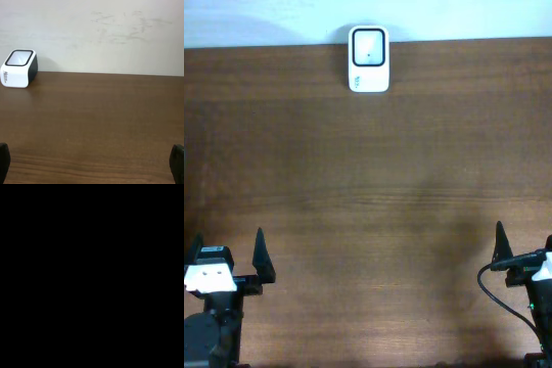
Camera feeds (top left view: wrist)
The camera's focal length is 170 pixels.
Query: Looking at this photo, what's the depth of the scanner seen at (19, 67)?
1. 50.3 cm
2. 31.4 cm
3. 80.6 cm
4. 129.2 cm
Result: 1. 50.3 cm
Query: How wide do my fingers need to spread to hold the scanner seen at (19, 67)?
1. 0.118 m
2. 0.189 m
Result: 1. 0.118 m
